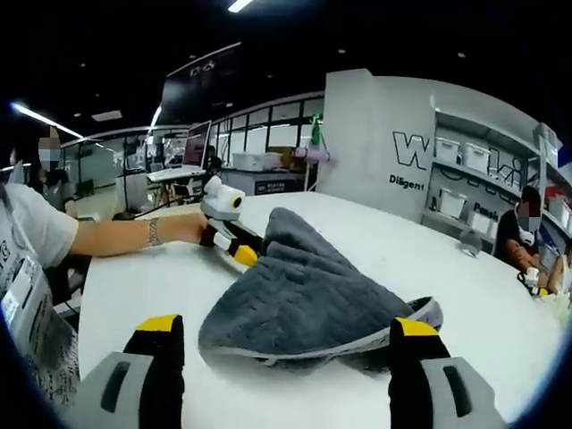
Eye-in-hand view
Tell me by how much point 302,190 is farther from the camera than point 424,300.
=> Roughly 261.6cm.
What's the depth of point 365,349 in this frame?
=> Roughly 14.8cm.
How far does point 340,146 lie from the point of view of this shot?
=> Roughly 248.7cm.
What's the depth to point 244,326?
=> Roughly 17.4cm.
